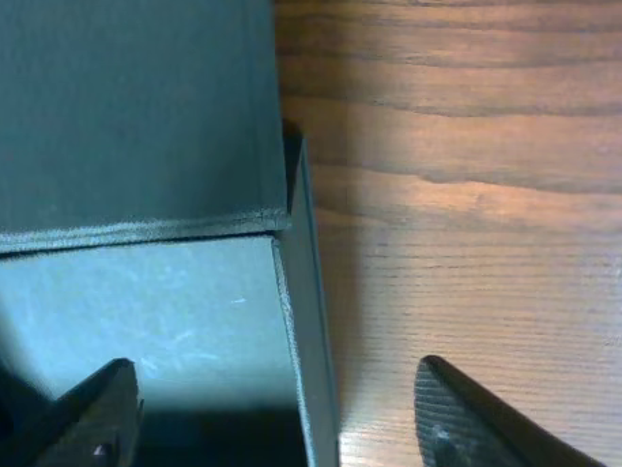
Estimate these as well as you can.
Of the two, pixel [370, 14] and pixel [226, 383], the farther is pixel [226, 383].
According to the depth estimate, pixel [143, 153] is 0.10 metres from the camera.
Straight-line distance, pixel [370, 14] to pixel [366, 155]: 0.05 metres.
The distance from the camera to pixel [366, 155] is 0.17 metres.
